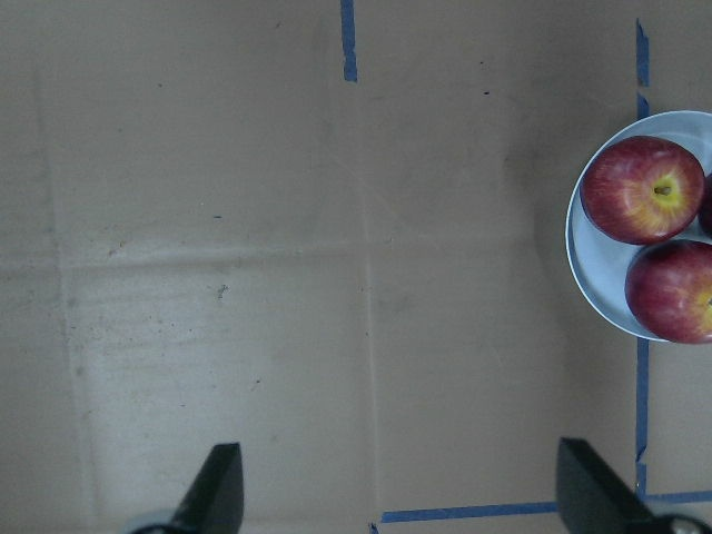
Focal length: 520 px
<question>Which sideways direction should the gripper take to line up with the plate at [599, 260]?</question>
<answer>right</answer>
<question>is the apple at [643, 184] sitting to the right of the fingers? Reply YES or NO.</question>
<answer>YES</answer>
